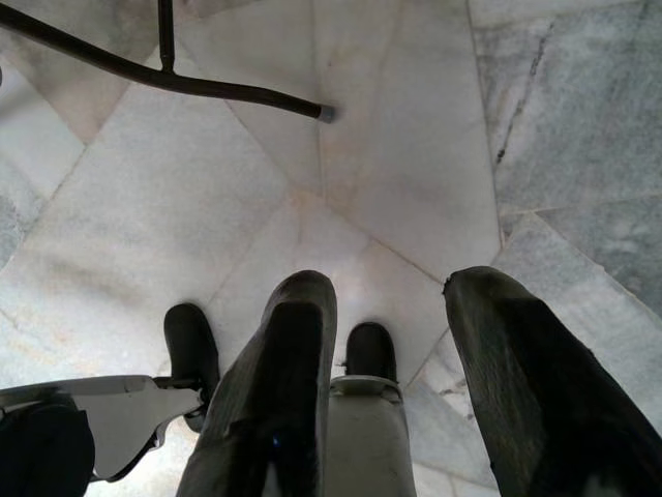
[request] From the camera, how far is the surface at x=574, y=149?
[reply] 62.2 cm
[request] Estimate the extra distance from the camera to the pale tiled floor at x=413, y=155 compared with the black bar at x=155, y=77.
[reply] 12.6 cm
[request] So how far is the pale tiled floor at x=413, y=155 from the black bar at x=155, y=77?
[reply] 37.1 cm
[request] Give me the depth of the surface at x=191, y=397.
[reply] 54.0 cm
[request] Give me the depth of the surface at x=610, y=50.
[reply] 62.5 cm
